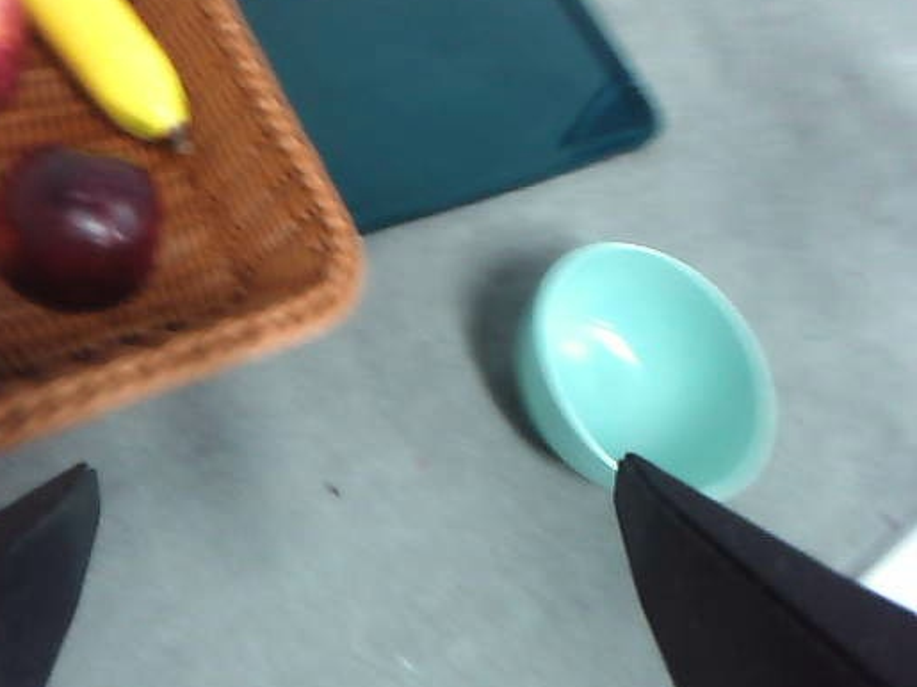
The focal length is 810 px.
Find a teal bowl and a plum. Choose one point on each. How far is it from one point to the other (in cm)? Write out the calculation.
Teal bowl: at (650, 367), depth ≈ 42.8 cm
Plum: at (77, 225), depth ≈ 27.8 cm
Difference in the image plane ≈ 25.8 cm
Depth difference = 42.8 - 27.8 = 15.0 cm
Distance = sqrt(difference in the image plane^2 + depth difference^2) = sqrt(25.8^2 + 15.0^2) = 29.8 cm
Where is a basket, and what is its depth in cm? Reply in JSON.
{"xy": [296, 162], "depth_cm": 33.2}
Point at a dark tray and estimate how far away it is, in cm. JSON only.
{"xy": [428, 73], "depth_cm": 46.6}
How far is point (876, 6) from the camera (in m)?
0.689
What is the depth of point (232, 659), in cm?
30.5
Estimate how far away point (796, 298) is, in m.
0.498
